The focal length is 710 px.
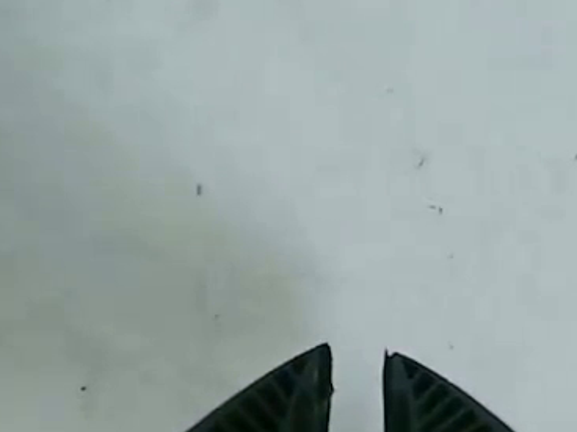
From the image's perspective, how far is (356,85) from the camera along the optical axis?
15.5 centimetres

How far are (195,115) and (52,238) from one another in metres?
0.044

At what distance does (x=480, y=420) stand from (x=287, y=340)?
0.237 ft

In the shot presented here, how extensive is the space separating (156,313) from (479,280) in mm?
77

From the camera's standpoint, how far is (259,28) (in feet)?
0.503

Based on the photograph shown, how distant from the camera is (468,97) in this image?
0.154 metres

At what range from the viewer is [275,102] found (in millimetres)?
157

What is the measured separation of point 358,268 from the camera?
16.6 cm

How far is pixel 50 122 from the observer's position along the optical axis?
0.161 meters

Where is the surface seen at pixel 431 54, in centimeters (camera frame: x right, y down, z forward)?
(3.1, -3.5, 15.2)

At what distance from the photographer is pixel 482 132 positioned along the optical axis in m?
0.156

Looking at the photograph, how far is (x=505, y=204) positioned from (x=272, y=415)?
3.11 inches

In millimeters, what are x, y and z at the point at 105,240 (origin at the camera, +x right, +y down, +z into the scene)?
(-41, 6, 167)

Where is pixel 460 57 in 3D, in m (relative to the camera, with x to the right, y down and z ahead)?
(0.037, -0.034, 0.152)

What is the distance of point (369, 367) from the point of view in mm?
171

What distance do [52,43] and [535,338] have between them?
0.418 ft

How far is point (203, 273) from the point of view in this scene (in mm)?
168

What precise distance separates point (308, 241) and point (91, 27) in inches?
2.52
